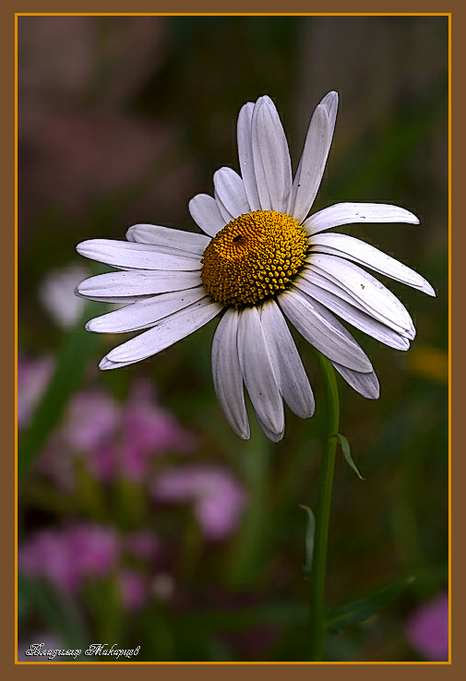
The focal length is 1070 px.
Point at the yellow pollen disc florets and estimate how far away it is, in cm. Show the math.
Location: (254, 257)
Endpoints: (206, 290), (302, 227)
Apparent size = sqrt((302 - 206)^2 + (290 - 227)^2) = 115 px
Real size ≈ 2.0 cm
Depth = focal length * real size / apparent size = 1070 * 2.0 / 115 = 18.6 cm
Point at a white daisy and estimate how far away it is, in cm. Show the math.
Location: (257, 278)
Endpoints: (89, 328), (415, 222)
Apparent size = sqrt((415 - 89)^2 + (328 - 222)^2) = 343 px
Real size ≈ 5.9 cm
Depth = focal length * real size / apparent size = 1070 * 5.9 / 343 = 18.4 cm
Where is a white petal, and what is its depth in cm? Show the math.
Location: (259, 372)
Endpoints: (244, 308), (275, 440)
Apparent size = sqrt((275 - 244)^2 + (440 - 308)^2) = 136 px
Real size ≈ 2.3 cm
Depth = focal length * real size / apparent size = 1070 * 2.3 / 136 = 18.1 cm
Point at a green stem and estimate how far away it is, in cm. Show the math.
Location: (324, 511)
Endpoints: (316, 661), (329, 364)
Apparent size = sqrt((329 - 316)^2 + (661 - 364)^2) = 297 px
Real size ≈ 5.1 cm
Depth = focal length * real size / apparent size = 1070 * 5.1 / 297 = 18.4 cm
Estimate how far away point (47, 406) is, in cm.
25.9
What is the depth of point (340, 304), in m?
0.18
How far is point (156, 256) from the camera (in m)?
0.20
